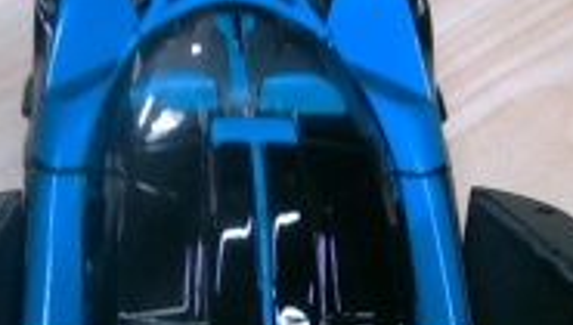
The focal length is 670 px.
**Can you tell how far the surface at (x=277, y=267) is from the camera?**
It's roughly 7.9 cm from the lens.

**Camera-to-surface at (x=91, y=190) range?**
Maybe 8.4 cm.

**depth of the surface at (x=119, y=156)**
I'd say 8.5 cm.

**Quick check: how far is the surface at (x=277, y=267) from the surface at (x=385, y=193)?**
It's about 1.8 cm.

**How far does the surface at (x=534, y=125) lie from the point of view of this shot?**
Its depth is about 14.3 cm.

